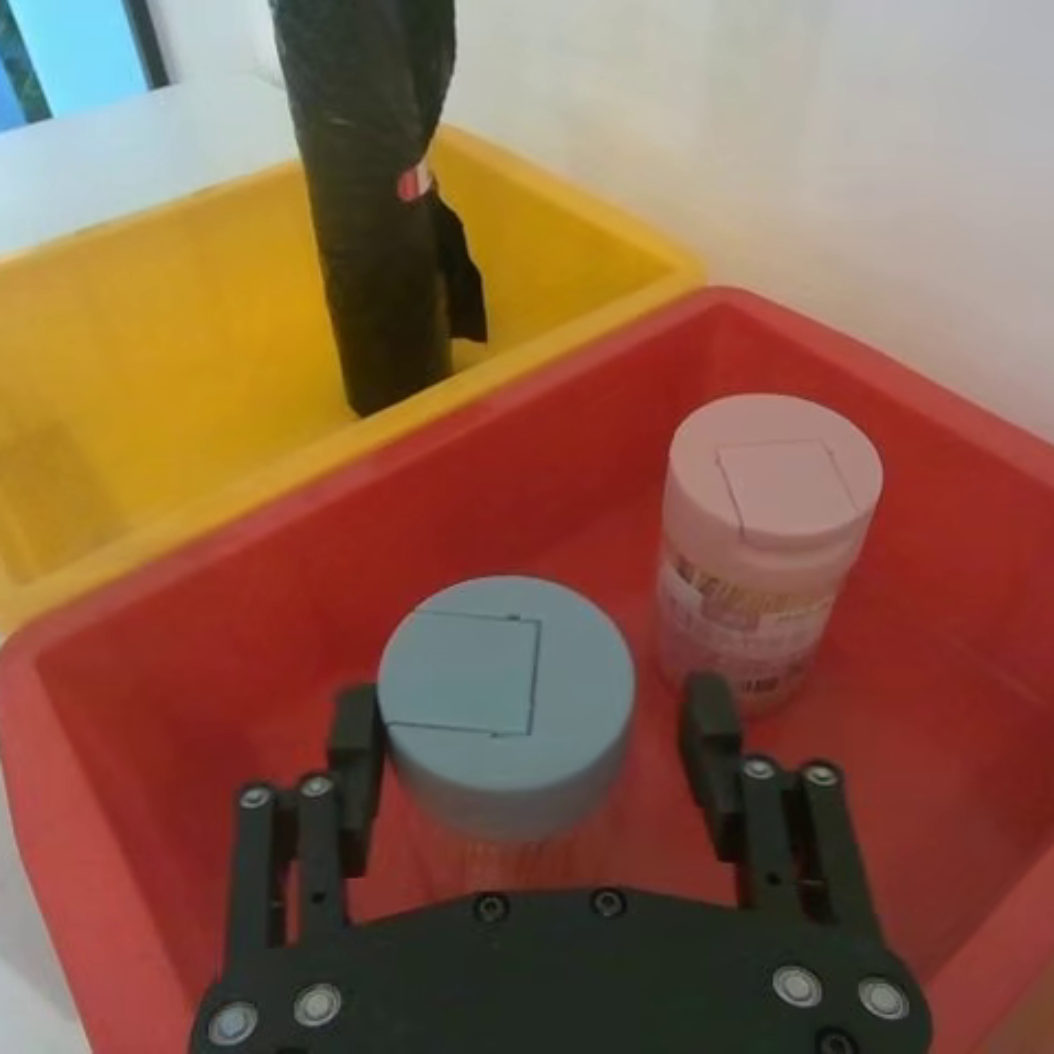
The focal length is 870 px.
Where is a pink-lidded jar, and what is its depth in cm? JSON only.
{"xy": [767, 552], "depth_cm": 19.0}
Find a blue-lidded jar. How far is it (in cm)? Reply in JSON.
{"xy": [503, 699], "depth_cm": 16.4}
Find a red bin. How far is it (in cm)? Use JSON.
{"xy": [172, 662], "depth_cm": 21.2}
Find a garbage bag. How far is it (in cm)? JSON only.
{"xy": [372, 198], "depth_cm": 26.5}
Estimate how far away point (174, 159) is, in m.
0.511
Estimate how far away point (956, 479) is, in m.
0.228
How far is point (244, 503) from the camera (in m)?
0.216
